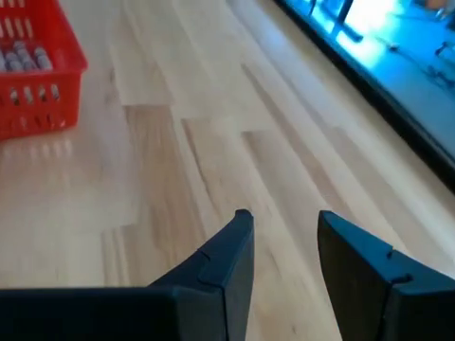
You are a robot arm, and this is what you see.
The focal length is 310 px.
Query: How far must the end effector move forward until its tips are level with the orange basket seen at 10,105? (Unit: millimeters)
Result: 96 mm from the fingertips.
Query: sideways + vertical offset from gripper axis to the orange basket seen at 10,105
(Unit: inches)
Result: Go 6.6 in to the left and 1.1 in up.
